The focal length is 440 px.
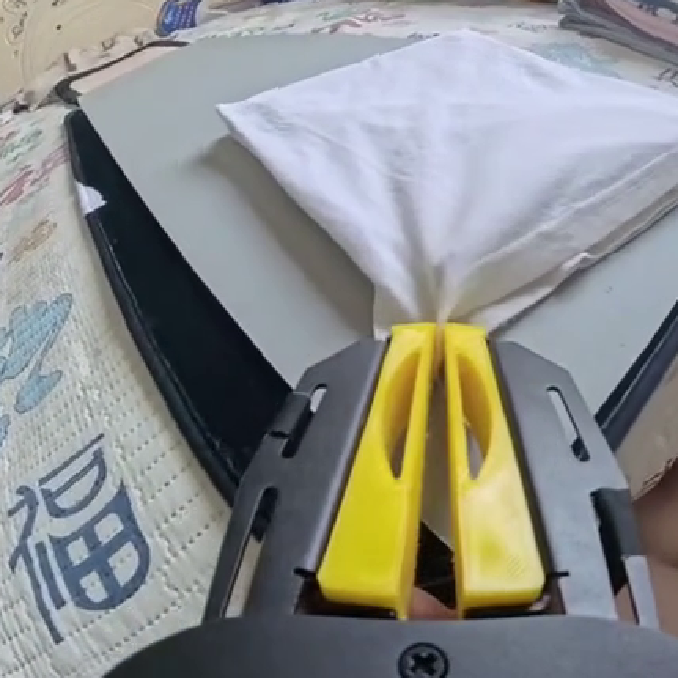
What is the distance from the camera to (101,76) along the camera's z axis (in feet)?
5.35

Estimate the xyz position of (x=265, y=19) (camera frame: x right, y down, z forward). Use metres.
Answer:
(-0.371, -1.302, 1.558)

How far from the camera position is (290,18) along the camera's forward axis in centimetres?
142.2

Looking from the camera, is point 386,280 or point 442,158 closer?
point 386,280

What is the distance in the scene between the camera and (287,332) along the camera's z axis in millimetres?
280

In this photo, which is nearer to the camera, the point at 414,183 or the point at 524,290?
the point at 524,290

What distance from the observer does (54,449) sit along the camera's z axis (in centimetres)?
28.6

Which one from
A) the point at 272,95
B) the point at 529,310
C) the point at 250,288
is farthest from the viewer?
the point at 272,95

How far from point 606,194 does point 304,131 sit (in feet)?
1.01

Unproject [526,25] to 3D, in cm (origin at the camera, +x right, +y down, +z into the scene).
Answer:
(38.6, -70.8, 77.4)

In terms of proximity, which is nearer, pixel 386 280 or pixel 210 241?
pixel 386 280

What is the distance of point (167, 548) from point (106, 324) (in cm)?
21.5

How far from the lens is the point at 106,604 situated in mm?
206

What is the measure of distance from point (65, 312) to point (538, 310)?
16.38 inches

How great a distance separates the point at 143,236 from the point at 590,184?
410 mm

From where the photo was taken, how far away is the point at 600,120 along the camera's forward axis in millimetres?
317

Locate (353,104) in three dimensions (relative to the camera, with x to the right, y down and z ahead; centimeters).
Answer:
(0.7, -25.9, 45.3)

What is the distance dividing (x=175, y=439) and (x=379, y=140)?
30.4cm

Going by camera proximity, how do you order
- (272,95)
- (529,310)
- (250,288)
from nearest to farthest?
(529,310)
(250,288)
(272,95)

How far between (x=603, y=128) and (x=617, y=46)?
0.58m

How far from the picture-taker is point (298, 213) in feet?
1.21

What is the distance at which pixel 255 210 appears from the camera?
1.288 feet

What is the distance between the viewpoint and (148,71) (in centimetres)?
126.4
